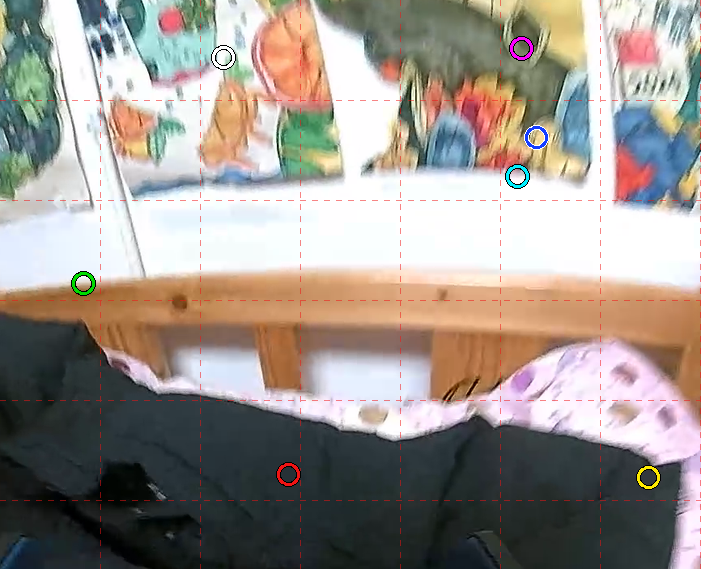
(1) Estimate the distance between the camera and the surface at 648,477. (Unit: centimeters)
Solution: 18.0
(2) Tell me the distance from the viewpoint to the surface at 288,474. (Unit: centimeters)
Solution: 21.1
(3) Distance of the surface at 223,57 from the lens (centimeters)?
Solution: 46.9
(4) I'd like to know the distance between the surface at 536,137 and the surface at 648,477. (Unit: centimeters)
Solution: 35.1
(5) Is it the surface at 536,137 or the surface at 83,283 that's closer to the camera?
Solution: surface at 536,137
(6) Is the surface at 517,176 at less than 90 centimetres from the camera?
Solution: yes
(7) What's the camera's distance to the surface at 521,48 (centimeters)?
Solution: 41.8
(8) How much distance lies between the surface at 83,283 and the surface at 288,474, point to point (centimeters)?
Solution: 46.5
